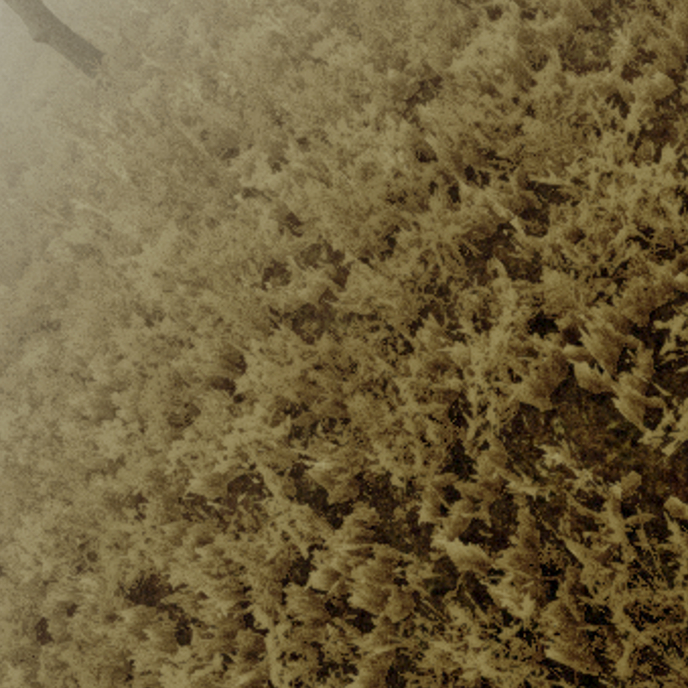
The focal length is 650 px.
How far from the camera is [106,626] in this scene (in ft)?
15.8

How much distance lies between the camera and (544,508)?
367 centimetres

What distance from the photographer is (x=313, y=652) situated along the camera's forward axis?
4091 mm

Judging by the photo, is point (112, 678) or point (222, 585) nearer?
point (222, 585)

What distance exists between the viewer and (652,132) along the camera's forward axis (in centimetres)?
402

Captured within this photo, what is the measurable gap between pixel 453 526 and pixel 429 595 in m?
0.41

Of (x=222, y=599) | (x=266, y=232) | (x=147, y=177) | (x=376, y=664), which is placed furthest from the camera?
(x=147, y=177)

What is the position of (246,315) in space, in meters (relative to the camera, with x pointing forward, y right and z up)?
(5.16, -0.81, 0.24)

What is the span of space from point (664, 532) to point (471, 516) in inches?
34.7

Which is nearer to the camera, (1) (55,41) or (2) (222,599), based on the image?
(2) (222,599)

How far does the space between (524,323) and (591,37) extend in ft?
7.04

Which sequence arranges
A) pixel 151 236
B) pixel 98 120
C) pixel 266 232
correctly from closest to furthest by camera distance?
pixel 266 232
pixel 151 236
pixel 98 120

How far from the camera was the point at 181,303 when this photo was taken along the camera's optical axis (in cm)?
580

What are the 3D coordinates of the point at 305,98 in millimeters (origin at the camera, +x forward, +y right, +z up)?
(5648, -363, 2219)

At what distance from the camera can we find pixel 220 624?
4.30 m

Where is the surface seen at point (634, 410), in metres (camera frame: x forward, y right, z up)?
(3.45, 1.39, -0.30)

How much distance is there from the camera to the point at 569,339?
12.6 feet

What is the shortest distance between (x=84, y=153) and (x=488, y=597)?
683cm

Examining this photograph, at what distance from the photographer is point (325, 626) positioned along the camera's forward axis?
406 cm

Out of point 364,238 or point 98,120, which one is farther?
point 98,120

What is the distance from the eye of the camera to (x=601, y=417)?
3659 mm

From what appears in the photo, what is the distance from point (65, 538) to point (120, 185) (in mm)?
3654

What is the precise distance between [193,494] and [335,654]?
174 cm
